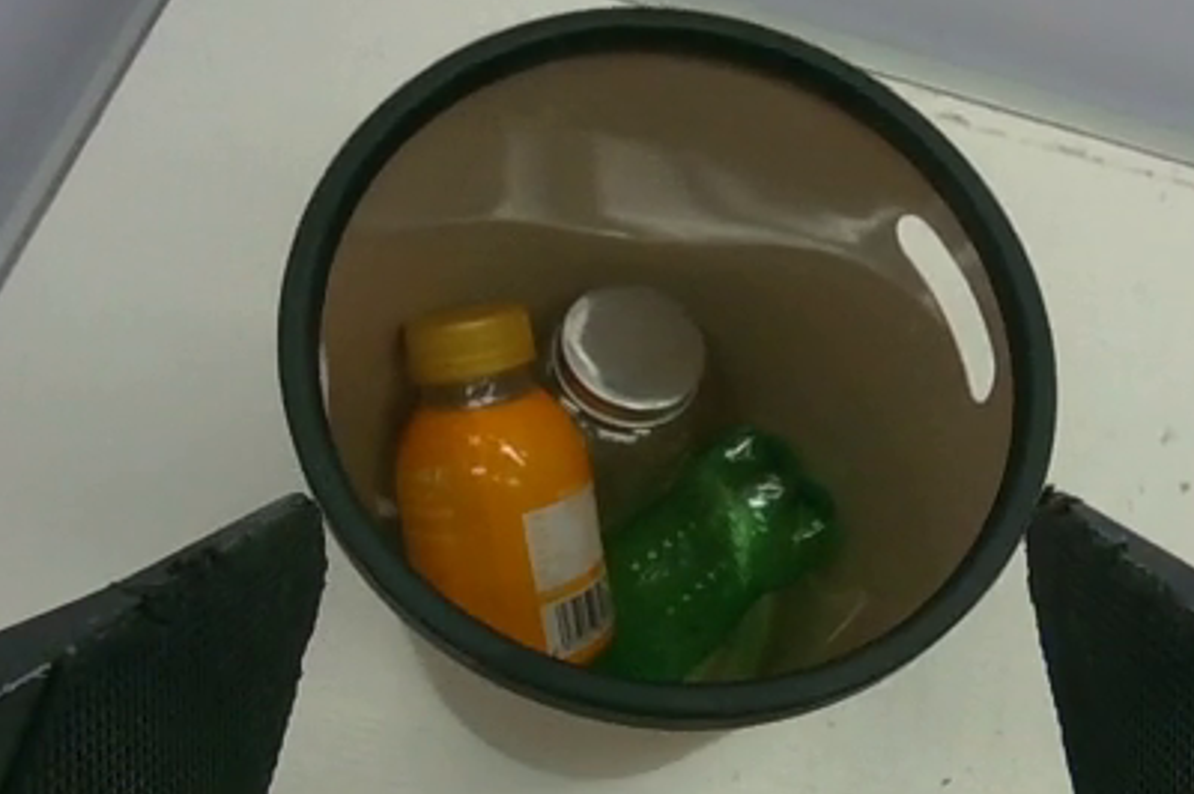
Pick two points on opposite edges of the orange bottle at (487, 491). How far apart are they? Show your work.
Real span ≈ 6.2 cm
Endpoints: (395, 505), (593, 477)
Span in the image = √((593 - 395)² + (505 - 477)²) = 200 px
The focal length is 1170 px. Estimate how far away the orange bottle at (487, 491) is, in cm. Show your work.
Depth = focal length × real span / span in the image = 1170 × 6.2 / 200 = 36.3 cm
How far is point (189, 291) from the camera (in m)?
0.53
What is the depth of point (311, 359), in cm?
26.7
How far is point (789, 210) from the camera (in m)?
0.36
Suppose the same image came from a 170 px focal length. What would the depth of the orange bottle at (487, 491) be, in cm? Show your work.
Depth = focal length × real span / span in the image = 170 × 6.2 / 200 = 5.3 cm
